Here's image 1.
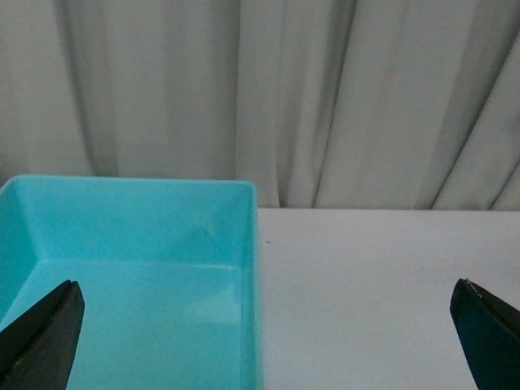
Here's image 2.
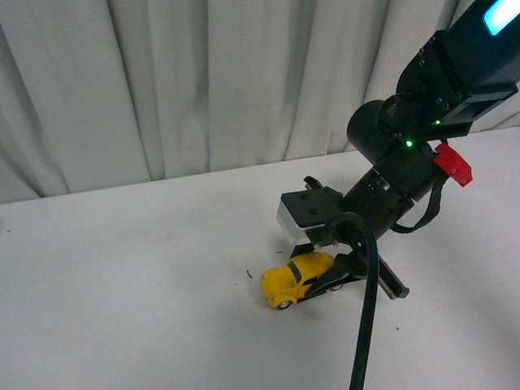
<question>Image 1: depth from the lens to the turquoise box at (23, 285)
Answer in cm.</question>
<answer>About 46.7 centimetres.</answer>
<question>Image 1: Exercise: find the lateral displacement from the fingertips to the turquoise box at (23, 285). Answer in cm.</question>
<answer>Left by 20.8 centimetres.</answer>
